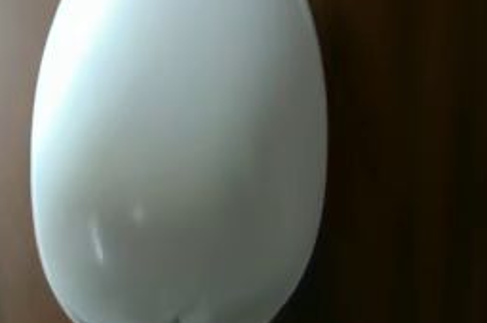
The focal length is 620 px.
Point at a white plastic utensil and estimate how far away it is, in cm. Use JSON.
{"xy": [177, 111], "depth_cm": 7.5}
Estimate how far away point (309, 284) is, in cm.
9.1
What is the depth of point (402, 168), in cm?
8.5
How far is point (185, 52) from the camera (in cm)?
7.2
